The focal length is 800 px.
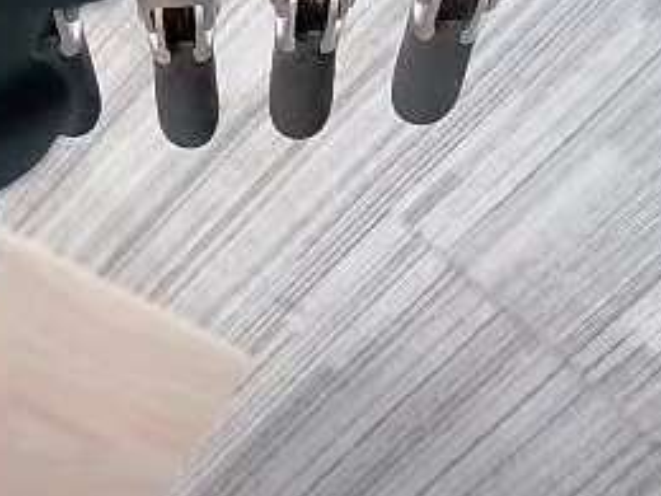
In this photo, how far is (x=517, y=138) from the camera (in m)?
0.685

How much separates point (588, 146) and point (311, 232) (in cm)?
20.9

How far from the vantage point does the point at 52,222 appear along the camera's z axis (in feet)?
2.609

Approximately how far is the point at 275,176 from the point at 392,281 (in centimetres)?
14.6

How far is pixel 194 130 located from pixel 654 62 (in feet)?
1.807

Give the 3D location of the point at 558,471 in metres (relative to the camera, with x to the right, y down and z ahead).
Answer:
(0.152, 0.155, 0.591)

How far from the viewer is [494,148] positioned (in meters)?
0.686

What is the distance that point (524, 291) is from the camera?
0.641 m

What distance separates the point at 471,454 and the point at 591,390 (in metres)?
0.089

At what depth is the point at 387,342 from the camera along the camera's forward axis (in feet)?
2.143

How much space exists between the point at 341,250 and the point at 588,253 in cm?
17.6

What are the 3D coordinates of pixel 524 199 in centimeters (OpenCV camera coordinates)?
(13.9, -3.3, 66.6)

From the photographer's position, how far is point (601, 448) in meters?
0.590

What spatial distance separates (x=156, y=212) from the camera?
75.9 cm

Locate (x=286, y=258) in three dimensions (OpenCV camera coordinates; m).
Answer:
(-0.038, 0.009, 0.703)

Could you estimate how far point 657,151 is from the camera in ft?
2.142

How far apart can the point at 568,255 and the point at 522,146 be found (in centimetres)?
9.5

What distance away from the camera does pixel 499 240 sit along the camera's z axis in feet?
2.163
